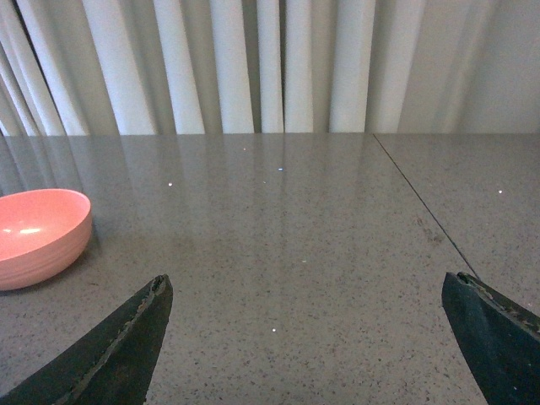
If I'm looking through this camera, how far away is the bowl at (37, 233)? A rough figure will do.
38 centimeters
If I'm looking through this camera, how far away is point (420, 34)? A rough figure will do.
63 centimeters
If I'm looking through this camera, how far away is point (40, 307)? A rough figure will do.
29 centimeters
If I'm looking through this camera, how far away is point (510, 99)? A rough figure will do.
69 centimeters
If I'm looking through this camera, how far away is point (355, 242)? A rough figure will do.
37 centimeters
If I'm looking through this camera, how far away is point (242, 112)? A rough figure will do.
69 centimeters
